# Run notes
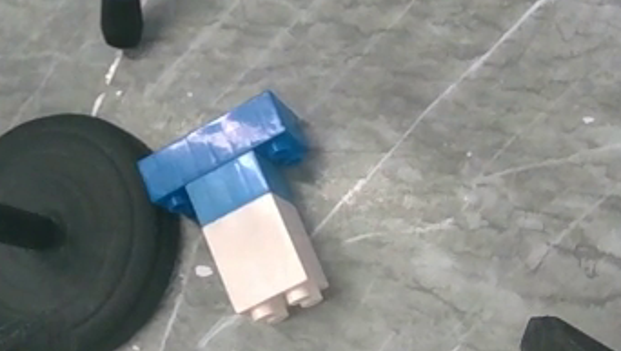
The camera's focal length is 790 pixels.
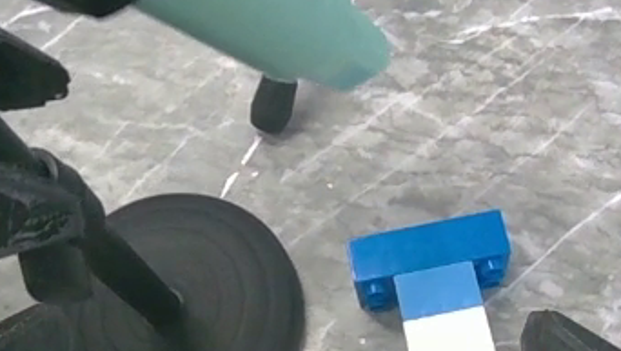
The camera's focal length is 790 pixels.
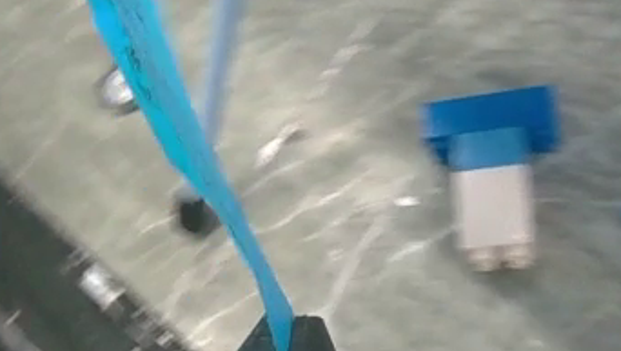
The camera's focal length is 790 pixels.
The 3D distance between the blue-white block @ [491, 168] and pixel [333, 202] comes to 95 mm.
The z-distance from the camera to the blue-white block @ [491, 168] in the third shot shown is 368 mm.
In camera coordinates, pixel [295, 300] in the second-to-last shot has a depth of 335 mm.
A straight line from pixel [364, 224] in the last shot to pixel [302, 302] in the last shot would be 53 mm long.
